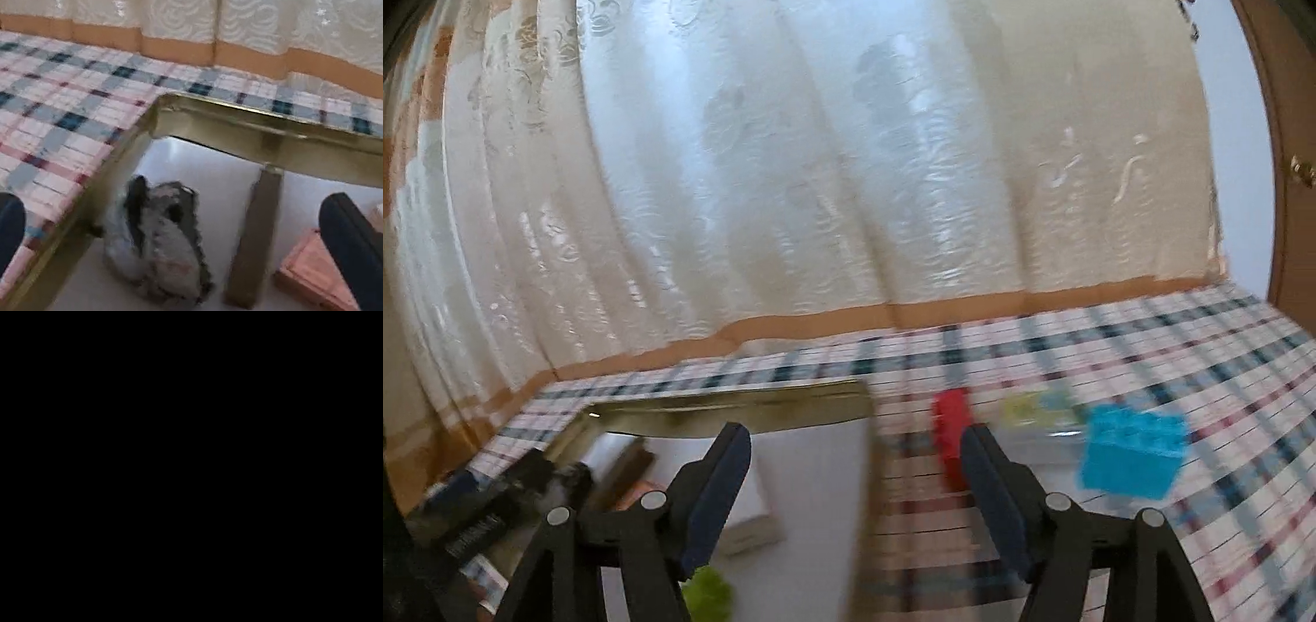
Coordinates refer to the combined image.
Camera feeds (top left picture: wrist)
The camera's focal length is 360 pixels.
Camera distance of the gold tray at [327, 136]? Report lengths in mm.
Approximately 235 mm
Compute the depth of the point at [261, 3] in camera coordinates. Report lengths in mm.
Approximately 326 mm
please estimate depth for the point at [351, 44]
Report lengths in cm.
Approximately 34.7 cm
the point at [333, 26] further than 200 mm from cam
Yes
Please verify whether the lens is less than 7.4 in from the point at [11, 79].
No
